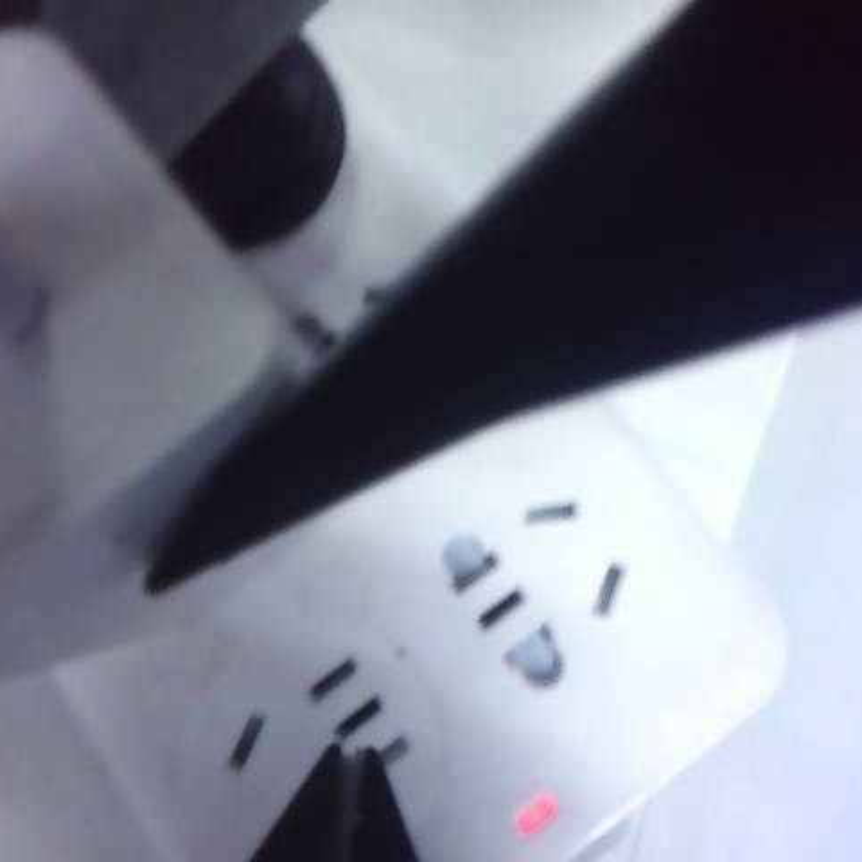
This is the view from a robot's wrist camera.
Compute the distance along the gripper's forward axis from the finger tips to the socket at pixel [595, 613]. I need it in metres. 0.049
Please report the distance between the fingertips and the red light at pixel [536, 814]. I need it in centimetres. 5.9
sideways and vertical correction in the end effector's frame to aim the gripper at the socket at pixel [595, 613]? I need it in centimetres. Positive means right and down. (3.9, 2.1)
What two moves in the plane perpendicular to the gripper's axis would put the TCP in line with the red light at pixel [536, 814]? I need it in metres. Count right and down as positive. (0.027, 0.046)
